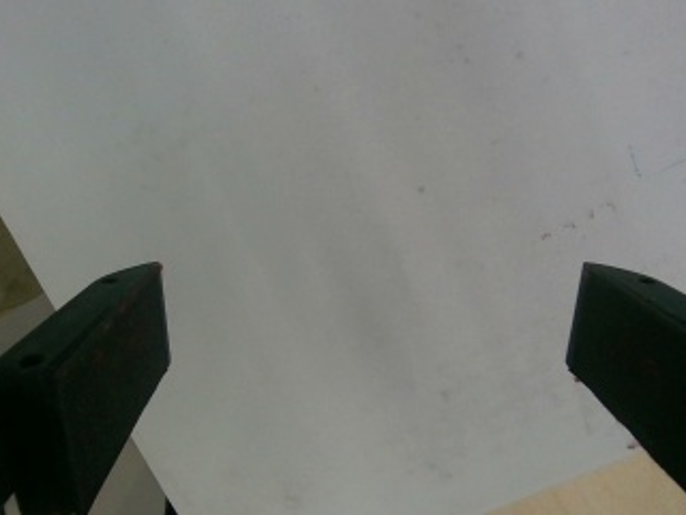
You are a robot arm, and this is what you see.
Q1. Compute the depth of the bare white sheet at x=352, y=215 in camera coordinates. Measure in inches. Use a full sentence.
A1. The bare white sheet at x=352, y=215 appears at a camera distance of 7.6 inches.

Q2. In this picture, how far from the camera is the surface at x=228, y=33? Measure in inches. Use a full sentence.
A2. The camera sees the surface at x=228, y=33 at a depth of 7.1 inches.

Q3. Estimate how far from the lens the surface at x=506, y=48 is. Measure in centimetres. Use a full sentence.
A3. The distance between the lens and the surface at x=506, y=48 is 18.5 centimetres.

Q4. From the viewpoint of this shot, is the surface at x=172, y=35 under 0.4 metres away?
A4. yes

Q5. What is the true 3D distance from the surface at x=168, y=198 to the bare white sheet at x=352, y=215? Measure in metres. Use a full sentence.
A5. The surface at x=168, y=198 and the bare white sheet at x=352, y=215 sit about 0.077 metres from each other.

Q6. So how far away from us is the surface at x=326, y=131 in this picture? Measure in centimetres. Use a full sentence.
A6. From the viewpoint of this photo, the surface at x=326, y=131 is 18.8 centimetres away.

